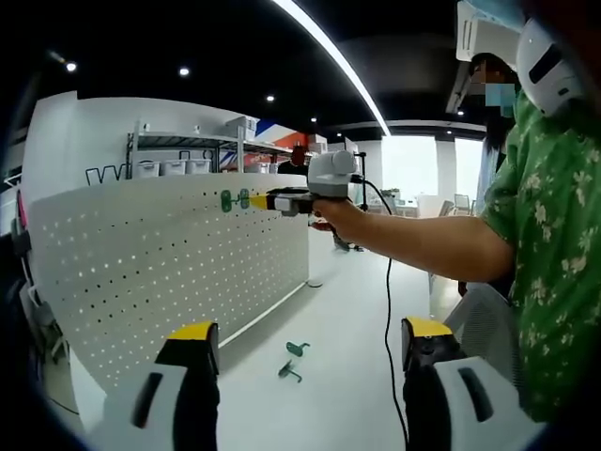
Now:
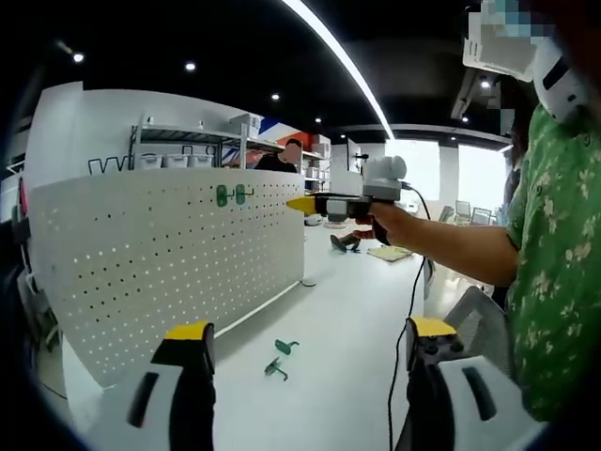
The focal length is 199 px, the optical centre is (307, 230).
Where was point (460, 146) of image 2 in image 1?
[457, 139]
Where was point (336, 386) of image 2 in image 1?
[349, 385]
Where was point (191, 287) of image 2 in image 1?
[199, 295]
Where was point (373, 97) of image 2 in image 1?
[368, 94]
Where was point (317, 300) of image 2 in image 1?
[324, 300]
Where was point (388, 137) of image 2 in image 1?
[384, 134]
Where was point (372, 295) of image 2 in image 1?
[378, 293]
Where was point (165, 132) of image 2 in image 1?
[162, 138]
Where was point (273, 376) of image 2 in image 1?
[287, 378]
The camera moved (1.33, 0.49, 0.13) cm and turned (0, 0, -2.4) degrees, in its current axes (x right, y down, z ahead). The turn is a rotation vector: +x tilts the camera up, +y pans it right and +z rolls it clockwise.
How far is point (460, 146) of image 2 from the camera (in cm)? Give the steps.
Match in image 1: (457, 139)
Lens distortion: too large to triangulate
Depth by eye ≈ 411.6 cm
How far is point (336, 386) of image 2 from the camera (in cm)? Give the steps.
Match in image 1: (349, 385)
Lens distortion: too large to triangulate
Depth by eye ≈ 27.0 cm
